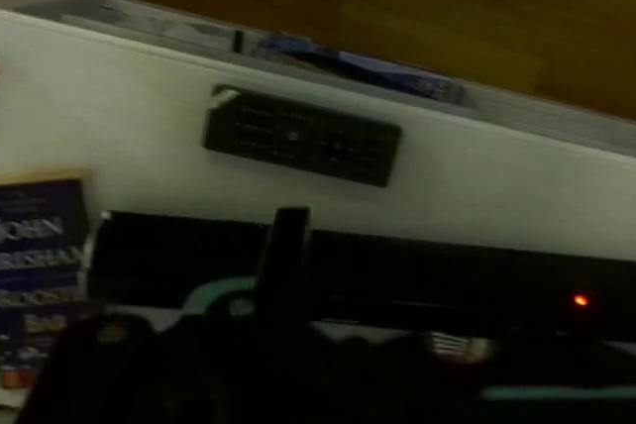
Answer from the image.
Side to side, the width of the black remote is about 0.06 meters.
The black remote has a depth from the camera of 0.61 meters.
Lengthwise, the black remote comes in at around 0.16 meters.
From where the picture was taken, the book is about 0.62 meters away.
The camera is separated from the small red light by 0.59 meters.
